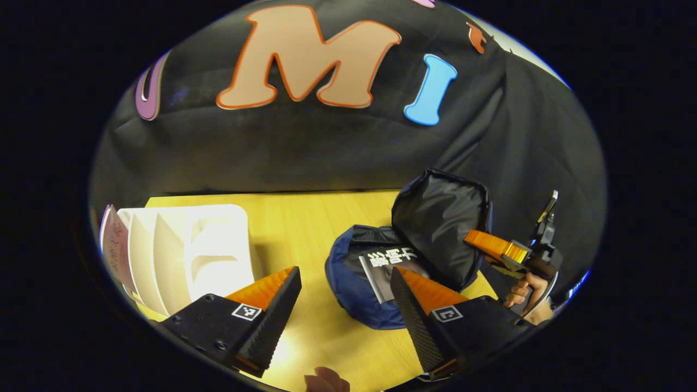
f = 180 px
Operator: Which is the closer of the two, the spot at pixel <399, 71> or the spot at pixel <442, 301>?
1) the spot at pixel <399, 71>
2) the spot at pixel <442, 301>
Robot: 2
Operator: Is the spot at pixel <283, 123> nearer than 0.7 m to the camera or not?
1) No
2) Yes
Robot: 2
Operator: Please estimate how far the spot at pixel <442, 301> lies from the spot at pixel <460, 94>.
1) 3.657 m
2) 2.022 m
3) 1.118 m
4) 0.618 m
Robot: 4
